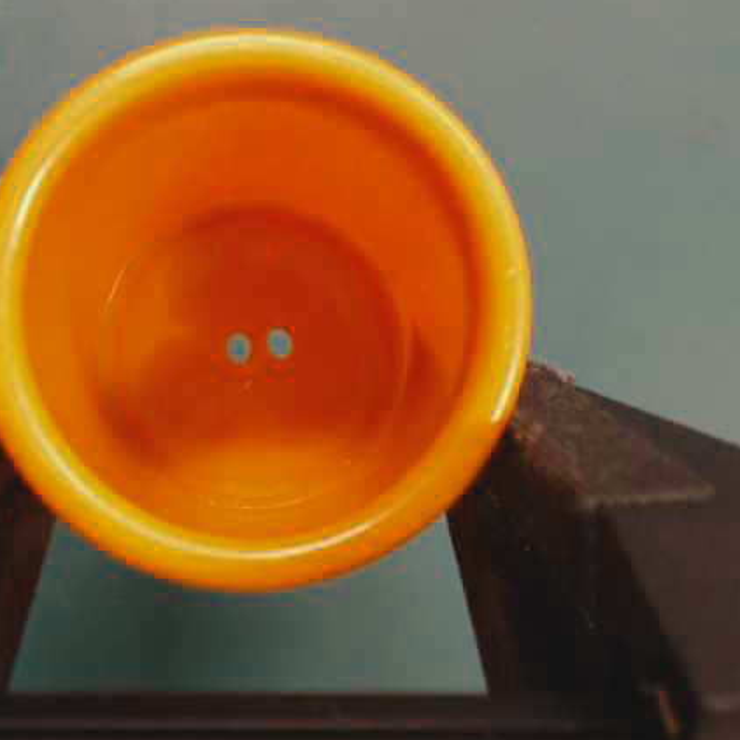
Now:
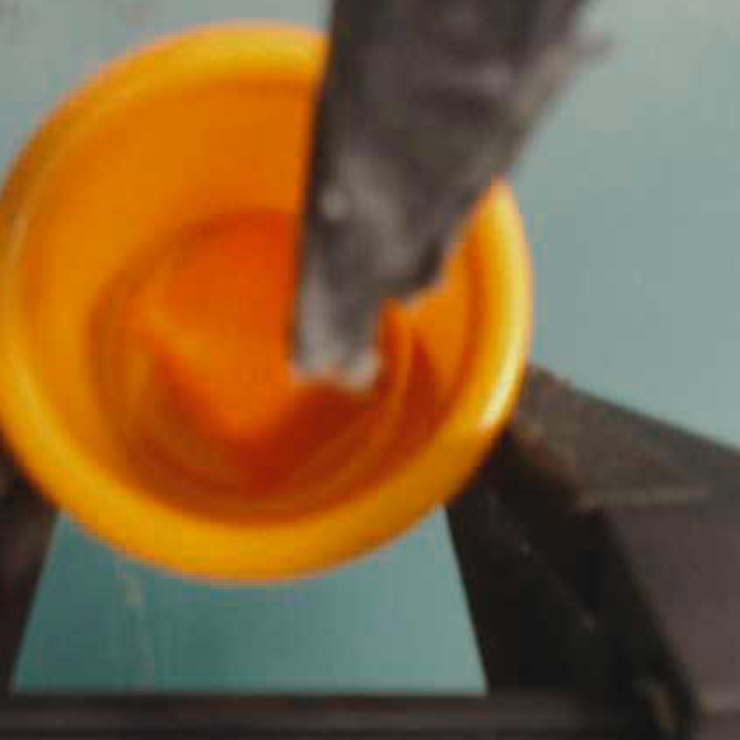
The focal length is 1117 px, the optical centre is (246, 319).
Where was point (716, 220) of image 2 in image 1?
out of view
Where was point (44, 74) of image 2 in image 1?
out of view
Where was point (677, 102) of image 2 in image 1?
out of view
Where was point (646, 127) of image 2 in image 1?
out of view
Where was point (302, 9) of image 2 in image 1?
out of view
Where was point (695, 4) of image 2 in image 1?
out of view
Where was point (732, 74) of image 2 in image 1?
out of view
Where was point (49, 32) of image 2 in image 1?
out of view
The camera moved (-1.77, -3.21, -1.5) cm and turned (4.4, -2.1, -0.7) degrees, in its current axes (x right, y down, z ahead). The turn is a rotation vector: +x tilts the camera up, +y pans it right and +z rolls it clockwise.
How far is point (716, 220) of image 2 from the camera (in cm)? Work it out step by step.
Match in image 1: out of view, so can't triangulate
Estimated depth ~ 24.3 cm
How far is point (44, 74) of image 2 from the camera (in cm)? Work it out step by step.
Match in image 1: out of view, so can't triangulate
Estimated depth ~ 24.9 cm
